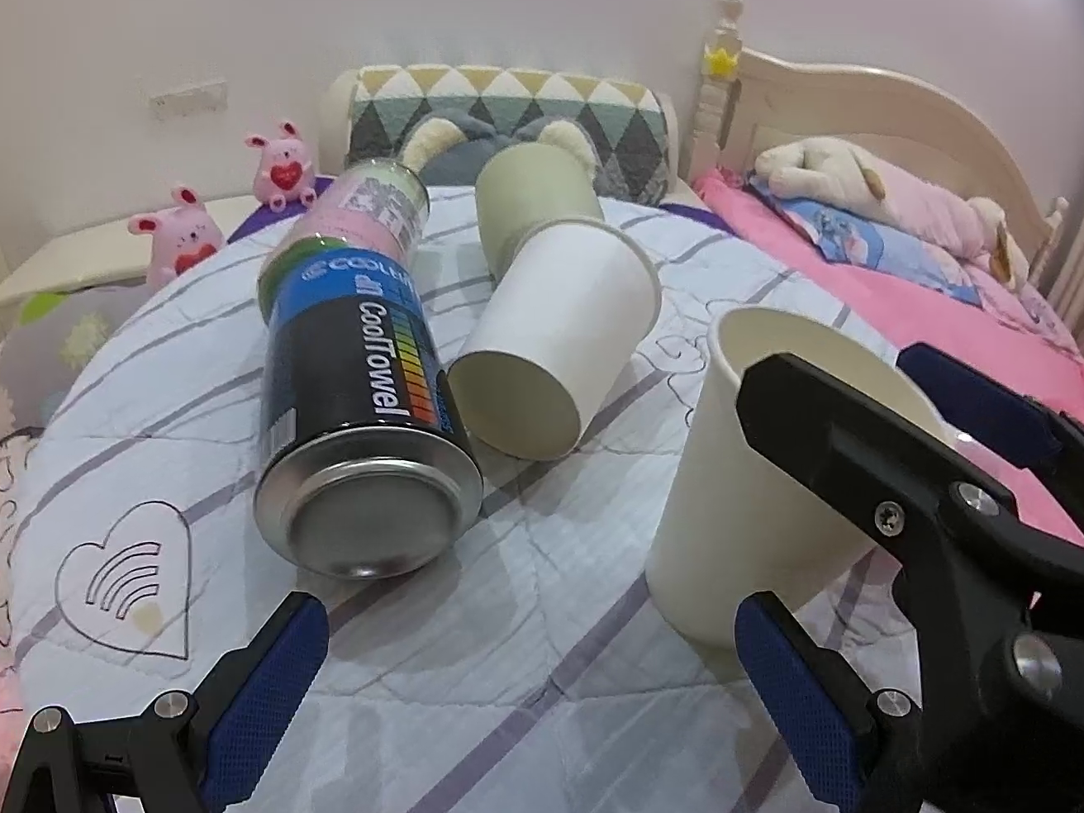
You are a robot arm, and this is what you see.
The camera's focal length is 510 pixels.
Which is the closer of the two, the white paper cup at <578, 297> or the green cup at <532, 186>?
Answer:
the white paper cup
Tell me the width of the white paper cup at <578, 297> in the real world. Report lengths in millimeters.
Answer:
53mm
